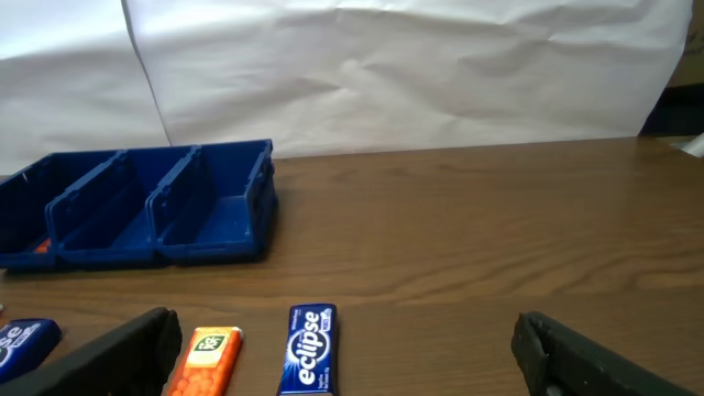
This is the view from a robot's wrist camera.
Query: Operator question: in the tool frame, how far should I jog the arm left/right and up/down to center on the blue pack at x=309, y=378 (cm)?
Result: 2.9 left, 14.5 down
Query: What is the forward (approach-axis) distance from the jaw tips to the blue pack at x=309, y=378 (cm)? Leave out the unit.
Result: 8.2
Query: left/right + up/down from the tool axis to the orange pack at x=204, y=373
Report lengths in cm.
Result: 10.6 left, 15.4 down
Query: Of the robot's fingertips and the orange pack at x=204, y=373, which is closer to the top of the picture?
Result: the robot's fingertips
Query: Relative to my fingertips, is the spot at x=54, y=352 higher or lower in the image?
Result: lower
